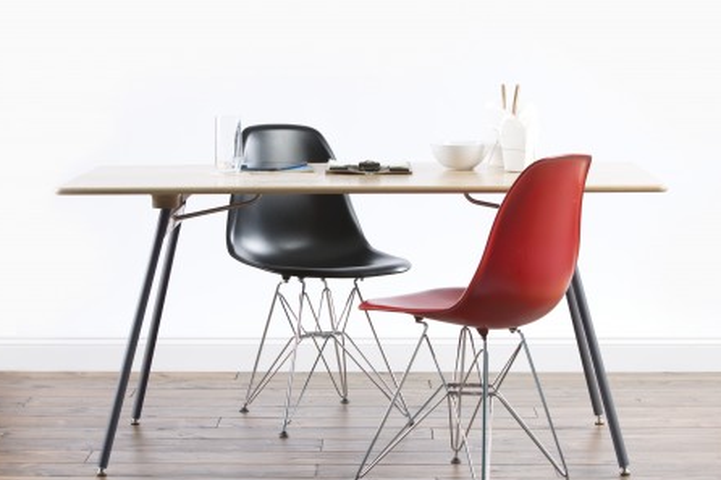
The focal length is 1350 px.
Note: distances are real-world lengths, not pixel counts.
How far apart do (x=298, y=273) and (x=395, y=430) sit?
0.56 meters

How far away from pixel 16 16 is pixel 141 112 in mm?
563

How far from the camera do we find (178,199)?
3.81m

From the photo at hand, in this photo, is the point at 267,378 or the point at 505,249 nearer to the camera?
the point at 505,249

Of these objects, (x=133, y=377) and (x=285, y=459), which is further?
(x=133, y=377)

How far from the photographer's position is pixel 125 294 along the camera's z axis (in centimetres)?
495

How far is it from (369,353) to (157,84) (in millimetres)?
1242

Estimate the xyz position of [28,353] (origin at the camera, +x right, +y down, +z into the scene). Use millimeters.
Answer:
(-1211, 412, 4935)

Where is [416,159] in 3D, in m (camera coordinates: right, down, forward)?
(0.20, -0.29, 4.88)

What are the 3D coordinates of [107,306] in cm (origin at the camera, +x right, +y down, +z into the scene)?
(-93, 24, 496)

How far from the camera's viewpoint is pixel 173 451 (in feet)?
12.8

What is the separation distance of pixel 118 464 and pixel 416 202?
1.63 metres

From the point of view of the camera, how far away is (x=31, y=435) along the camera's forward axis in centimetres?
408

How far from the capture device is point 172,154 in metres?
4.91

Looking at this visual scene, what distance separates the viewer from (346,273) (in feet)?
13.5

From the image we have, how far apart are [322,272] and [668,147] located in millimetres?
1525

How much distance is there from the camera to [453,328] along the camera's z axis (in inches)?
199

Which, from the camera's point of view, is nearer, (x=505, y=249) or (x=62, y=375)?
(x=505, y=249)

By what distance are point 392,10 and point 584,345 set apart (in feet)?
5.07

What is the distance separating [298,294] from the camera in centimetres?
497

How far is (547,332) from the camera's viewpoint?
4.95 m
